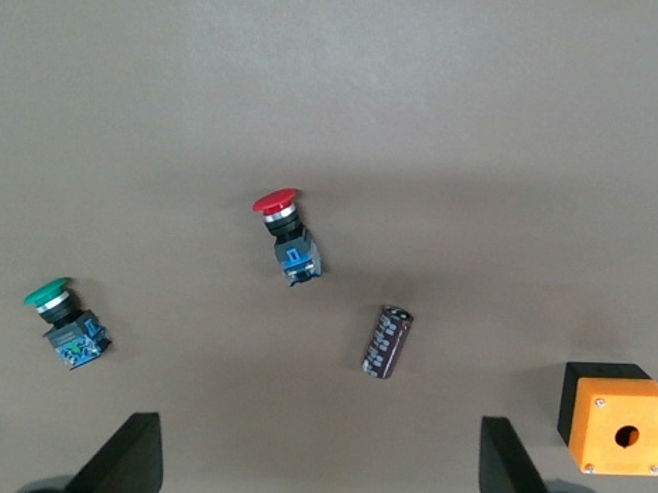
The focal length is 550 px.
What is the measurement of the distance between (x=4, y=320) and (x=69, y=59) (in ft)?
0.83

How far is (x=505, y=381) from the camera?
52.2 cm

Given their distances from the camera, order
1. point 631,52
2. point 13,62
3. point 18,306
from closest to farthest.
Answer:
point 631,52 < point 13,62 < point 18,306

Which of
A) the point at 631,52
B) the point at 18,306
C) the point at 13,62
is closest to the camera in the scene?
the point at 631,52

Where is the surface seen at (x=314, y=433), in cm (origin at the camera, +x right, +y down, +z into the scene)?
(-1.4, 18.6, 54.8)

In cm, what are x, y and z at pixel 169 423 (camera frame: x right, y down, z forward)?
(-15.8, 17.6, 55.3)

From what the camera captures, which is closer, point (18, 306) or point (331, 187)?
point (331, 187)

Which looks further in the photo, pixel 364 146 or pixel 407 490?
pixel 407 490

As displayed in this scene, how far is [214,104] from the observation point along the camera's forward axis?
469 millimetres

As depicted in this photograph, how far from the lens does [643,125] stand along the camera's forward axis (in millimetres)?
452

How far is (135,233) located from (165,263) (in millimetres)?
37

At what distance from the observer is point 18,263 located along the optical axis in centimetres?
51.7

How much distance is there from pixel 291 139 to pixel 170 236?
142mm

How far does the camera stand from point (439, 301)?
0.50 m

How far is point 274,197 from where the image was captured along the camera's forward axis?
46.6 cm

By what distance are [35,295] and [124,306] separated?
74mm

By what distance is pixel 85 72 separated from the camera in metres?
0.47

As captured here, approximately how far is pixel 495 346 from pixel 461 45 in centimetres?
27.6

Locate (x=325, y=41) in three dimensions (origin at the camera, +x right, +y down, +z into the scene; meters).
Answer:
(-0.003, -0.171, 0.450)

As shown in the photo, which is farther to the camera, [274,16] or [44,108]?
[44,108]

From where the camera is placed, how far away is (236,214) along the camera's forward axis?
49.3cm

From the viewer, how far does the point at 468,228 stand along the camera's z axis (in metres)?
0.48

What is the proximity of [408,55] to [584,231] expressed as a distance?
0.22m
